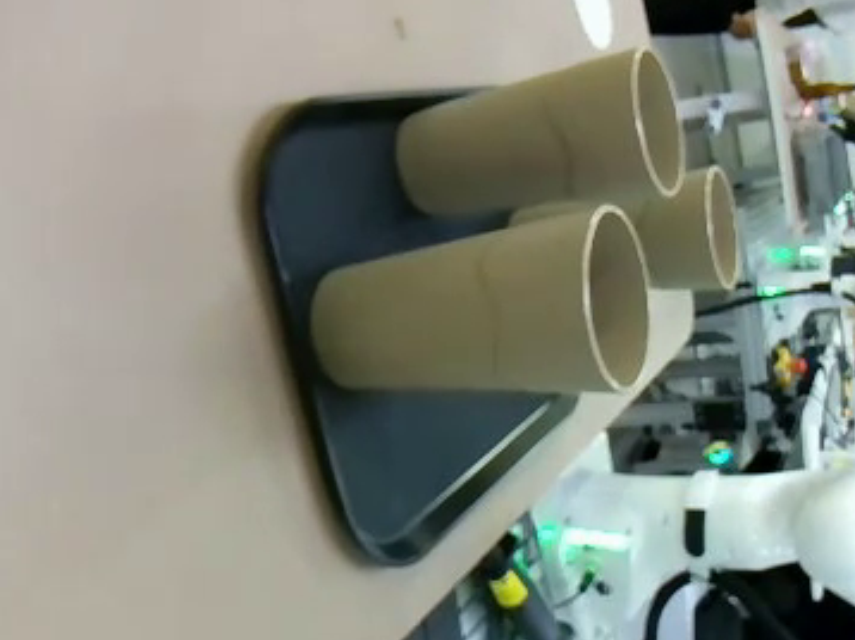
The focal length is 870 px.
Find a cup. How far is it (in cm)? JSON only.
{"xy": [586, 130], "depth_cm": 44.0}
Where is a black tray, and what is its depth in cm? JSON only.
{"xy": [409, 457], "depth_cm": 51.4}
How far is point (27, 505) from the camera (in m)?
0.29
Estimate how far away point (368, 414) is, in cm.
48.0
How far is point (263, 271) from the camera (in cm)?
40.9
